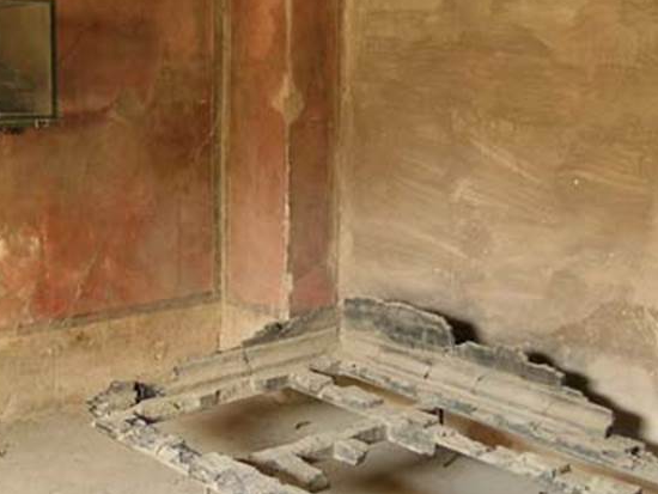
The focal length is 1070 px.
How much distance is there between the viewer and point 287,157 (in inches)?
145

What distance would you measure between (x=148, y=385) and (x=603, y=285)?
52.0 inches

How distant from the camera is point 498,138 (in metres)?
3.31

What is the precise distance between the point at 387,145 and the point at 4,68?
1.27 metres

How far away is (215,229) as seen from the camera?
3.97 m

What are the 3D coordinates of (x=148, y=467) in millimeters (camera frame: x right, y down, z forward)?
(-545, 666, 3203)

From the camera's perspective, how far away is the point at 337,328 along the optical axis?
375cm

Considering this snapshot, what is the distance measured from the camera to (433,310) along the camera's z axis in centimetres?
354

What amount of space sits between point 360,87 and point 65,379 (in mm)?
1432

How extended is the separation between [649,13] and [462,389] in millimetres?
1146

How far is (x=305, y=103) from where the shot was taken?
370cm

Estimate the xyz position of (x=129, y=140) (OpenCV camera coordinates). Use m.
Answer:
(-0.68, -0.37, 3.68)

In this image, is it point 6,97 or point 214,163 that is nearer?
point 6,97

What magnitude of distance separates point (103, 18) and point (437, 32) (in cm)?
109

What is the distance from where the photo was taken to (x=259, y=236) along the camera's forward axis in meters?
3.84

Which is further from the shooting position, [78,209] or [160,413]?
[78,209]

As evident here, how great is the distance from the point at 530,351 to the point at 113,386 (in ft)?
4.08

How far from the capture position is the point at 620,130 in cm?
300

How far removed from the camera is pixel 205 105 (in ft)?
12.8

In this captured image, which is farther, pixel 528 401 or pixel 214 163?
pixel 214 163

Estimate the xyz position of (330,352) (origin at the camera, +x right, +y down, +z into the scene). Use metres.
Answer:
(0.01, 0.34, 3.49)
